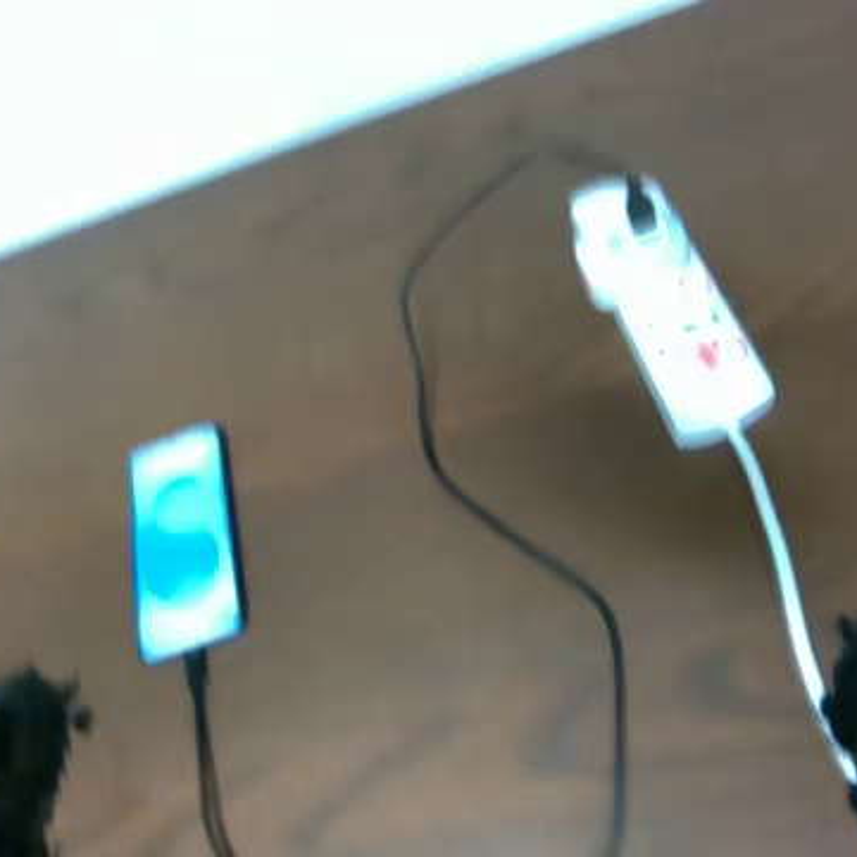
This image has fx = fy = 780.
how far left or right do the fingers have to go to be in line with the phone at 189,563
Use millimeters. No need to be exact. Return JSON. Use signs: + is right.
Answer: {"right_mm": -153}
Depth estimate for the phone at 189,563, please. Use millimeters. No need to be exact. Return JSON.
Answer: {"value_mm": 512}
